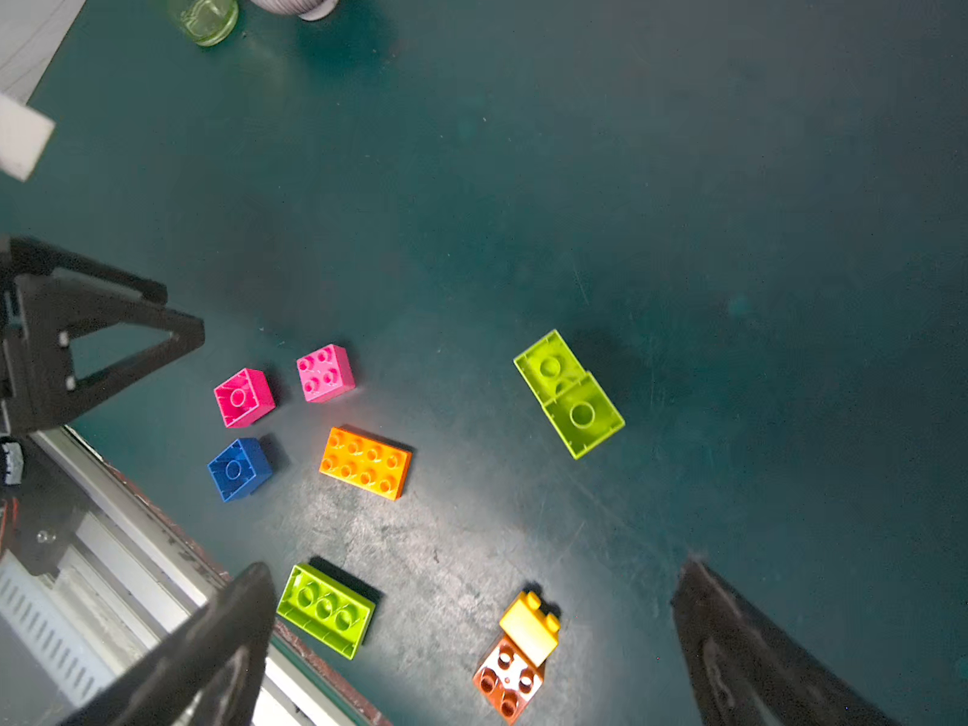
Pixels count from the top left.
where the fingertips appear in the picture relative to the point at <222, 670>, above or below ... above
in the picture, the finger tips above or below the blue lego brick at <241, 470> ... below
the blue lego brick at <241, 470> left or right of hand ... left
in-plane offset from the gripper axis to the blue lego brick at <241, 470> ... left by 17.5 centimetres; down by 12.5 centimetres
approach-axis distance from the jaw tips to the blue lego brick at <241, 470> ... 17.7 centimetres
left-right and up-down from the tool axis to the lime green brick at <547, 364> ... right by 4.6 centimetres; down by 2.8 centimetres
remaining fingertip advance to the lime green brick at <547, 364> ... 15.7 centimetres
